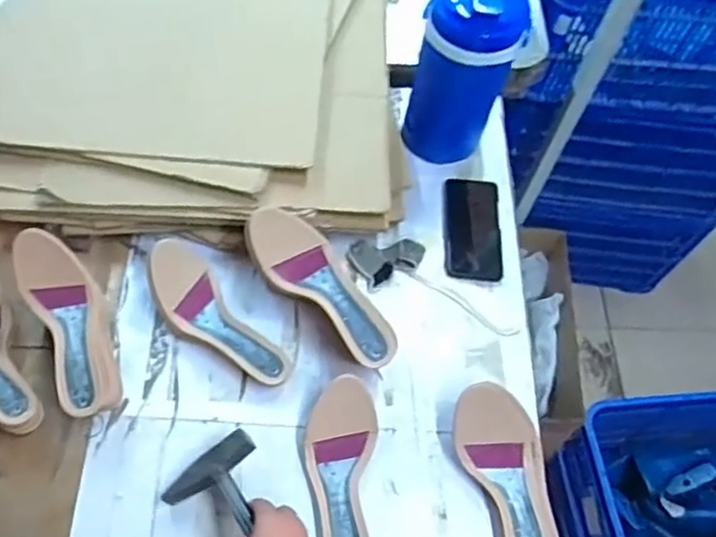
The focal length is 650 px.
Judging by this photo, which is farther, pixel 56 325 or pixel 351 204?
pixel 351 204

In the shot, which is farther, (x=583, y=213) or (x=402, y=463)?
(x=583, y=213)

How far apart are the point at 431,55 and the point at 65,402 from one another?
2.174 ft

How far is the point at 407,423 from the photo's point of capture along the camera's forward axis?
0.807 metres

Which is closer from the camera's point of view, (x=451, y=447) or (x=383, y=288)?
(x=451, y=447)

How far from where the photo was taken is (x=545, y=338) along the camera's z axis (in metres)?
1.455

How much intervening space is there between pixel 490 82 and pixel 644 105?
1.952 feet

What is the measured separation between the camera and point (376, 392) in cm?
83.0

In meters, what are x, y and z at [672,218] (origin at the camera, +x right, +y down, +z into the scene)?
(0.764, -0.104, 1.752)

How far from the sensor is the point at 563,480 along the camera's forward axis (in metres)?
1.419

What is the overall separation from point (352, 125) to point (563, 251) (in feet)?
2.419

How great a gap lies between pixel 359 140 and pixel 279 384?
37.5 cm

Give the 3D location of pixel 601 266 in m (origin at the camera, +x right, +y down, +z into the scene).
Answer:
(0.635, 0.015, 1.844)

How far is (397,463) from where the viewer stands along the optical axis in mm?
774

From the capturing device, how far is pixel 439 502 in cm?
75.9

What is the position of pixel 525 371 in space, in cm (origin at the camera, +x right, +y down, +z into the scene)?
(21.2, 13.9, 86.3)

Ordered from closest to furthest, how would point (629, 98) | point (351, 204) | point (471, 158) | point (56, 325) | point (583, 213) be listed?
point (56, 325), point (351, 204), point (471, 158), point (629, 98), point (583, 213)

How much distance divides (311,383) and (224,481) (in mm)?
169

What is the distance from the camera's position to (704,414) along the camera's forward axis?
4.958 feet

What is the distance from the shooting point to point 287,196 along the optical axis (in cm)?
90.7

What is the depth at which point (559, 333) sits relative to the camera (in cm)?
144.2

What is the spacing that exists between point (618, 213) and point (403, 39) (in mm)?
821

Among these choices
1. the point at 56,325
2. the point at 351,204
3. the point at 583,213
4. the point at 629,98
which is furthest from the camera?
the point at 583,213
